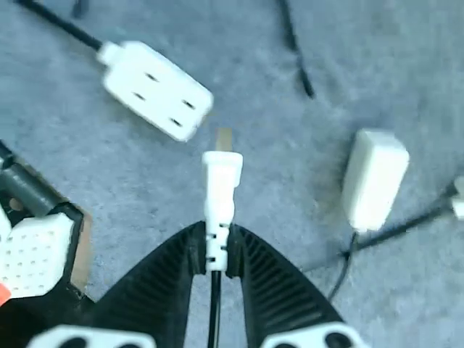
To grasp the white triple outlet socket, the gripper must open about 1.3 in.
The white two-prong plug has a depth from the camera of 5.1 in.
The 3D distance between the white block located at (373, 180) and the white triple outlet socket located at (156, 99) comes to 4.7 in.
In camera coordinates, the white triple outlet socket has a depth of 6.5 in.
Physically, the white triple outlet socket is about 2.4 in in length.
